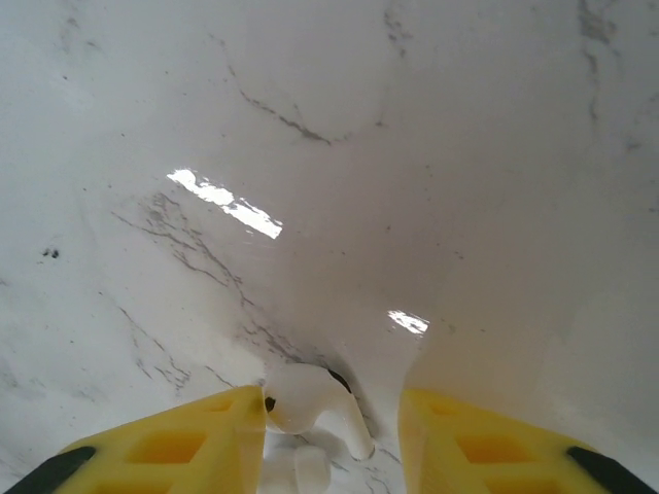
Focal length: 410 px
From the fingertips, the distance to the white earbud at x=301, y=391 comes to 0.8 cm.
